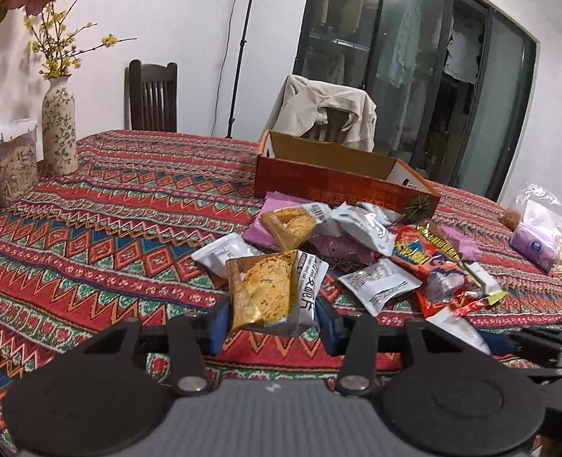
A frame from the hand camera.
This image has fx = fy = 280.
(1) Give me the range from the camera to the surface at <428, 75>.
Solution: 194.4 centimetres
(2) Can the camera see the open box right now? True or false?
Solution: True
(3) Find a yellow snack packet. Give the pixel, then the depth in cm.
Solution: <267, 290>, 13.9 centimetres
(4) Next, the distance between the surface at <392, 142> and the surface at <171, 262>.
Solution: 263.0 centimetres
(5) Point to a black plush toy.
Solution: No black plush toy in view
